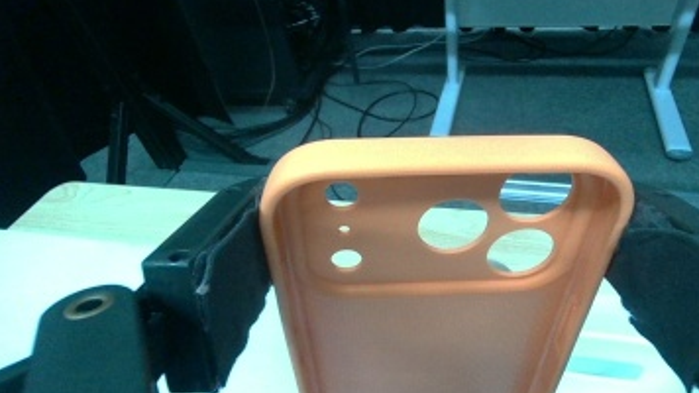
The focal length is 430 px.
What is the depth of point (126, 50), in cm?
131.3
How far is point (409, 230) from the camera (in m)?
0.089
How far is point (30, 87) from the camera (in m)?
1.138
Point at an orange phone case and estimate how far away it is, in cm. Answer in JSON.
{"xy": [429, 333], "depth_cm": 10.5}
